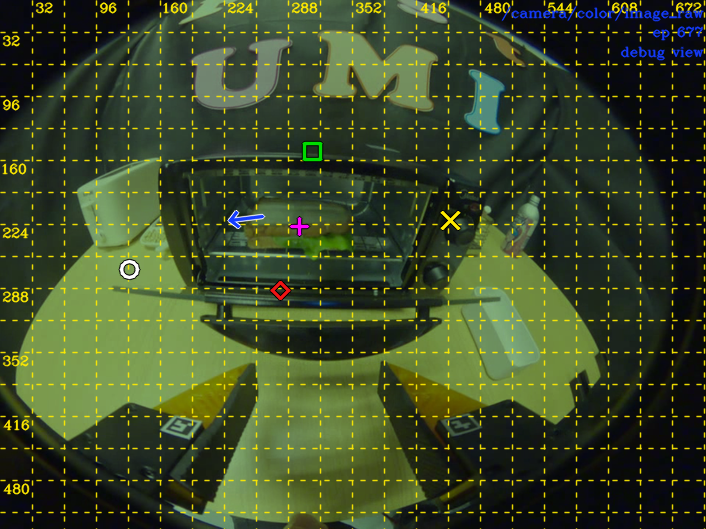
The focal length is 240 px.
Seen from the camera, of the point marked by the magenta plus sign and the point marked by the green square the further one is the point marked by the green square.
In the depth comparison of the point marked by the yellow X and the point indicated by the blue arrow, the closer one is the point marked by the yellow X.
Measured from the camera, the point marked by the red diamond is 11 inches away.
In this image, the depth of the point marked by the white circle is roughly 11 inches.
